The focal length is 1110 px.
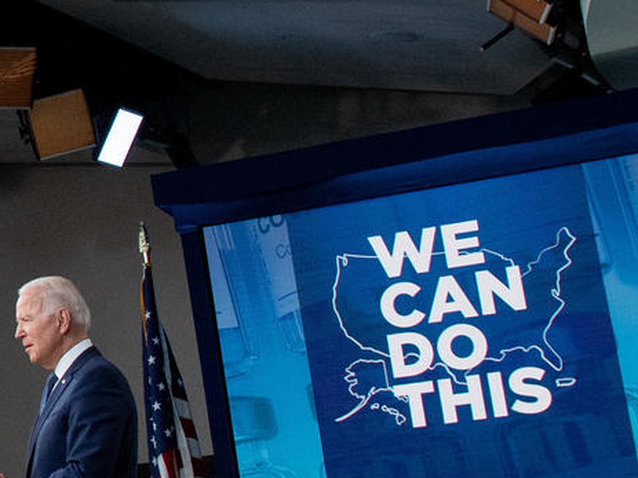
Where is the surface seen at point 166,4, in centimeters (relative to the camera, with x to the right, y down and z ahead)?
(-85, -131, 616)

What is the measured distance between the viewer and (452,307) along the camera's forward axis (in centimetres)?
216

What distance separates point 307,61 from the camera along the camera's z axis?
7115mm

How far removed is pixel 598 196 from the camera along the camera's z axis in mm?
2161

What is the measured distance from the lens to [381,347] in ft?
7.14

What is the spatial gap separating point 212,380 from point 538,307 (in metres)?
0.66

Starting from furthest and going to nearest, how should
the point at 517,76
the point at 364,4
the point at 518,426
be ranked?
the point at 517,76
the point at 364,4
the point at 518,426

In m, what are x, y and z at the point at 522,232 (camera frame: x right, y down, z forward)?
(0.40, -0.01, 2.18)

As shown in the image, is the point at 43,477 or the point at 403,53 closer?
the point at 43,477

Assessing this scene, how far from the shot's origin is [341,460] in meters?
2.18

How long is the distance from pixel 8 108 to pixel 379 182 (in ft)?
15.3

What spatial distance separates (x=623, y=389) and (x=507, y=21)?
3662 millimetres

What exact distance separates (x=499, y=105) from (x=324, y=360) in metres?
5.35

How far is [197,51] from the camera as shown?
280 inches

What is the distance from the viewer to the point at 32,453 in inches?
120

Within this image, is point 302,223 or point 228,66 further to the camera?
point 228,66

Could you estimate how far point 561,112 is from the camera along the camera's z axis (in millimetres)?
2134

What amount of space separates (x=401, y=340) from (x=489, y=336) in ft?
0.55

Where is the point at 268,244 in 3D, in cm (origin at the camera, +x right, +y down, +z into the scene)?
(-10, 1, 226)

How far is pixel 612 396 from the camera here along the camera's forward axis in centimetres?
212

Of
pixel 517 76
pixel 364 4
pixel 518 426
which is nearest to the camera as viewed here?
pixel 518 426

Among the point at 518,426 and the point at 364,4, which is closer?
the point at 518,426

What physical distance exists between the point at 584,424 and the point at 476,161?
0.54 meters
